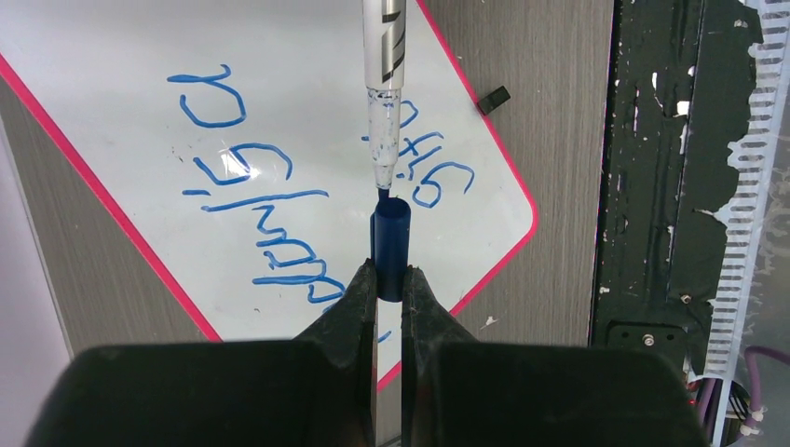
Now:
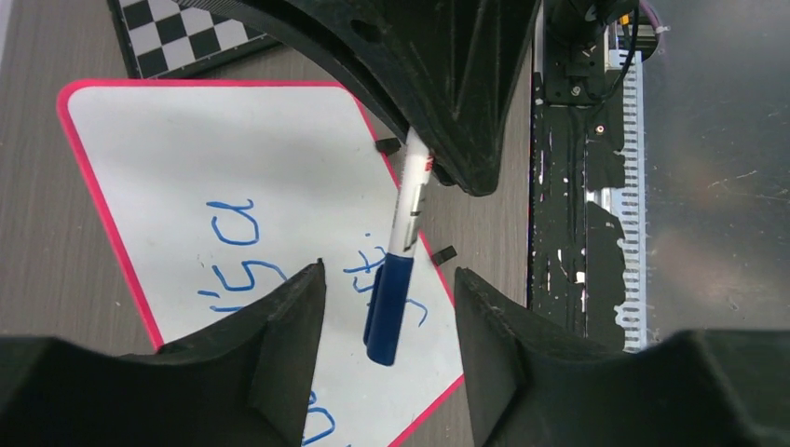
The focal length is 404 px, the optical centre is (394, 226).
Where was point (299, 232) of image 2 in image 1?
[297, 98]
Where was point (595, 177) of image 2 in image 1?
out of view
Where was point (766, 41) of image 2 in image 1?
out of view
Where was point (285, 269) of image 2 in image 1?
[286, 148]
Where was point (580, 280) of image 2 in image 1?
[682, 112]
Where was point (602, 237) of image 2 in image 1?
[725, 44]
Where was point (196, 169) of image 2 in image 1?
[142, 34]
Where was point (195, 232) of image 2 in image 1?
[161, 119]
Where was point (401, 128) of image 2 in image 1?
moved
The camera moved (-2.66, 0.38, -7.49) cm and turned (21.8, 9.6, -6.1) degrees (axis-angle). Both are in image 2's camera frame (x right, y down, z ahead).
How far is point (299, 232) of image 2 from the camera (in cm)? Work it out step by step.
Match in image 1: (297, 98)
Lens distortion: small
Corrected for the turn = (297, 98) rotated by (-21.8, -9.6, 6.1) degrees = (234, 240)
Disparity in x = 234 − 299 = -65 px
Pixels from centre = 234 − 394 = -160 px
Depth = (focal length × move right − pixels from centre × move ahead) / disparity = (404 × (-2.66) − (-160) × (-7.49)) / (-65) = (-1074.64 − 1198.4) / (-65) = -2273.04 / (-65) = 35.0 cm
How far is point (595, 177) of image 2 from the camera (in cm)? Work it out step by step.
Match in image 1: out of view, so can't triangulate
Depth ≈ 47.3 cm
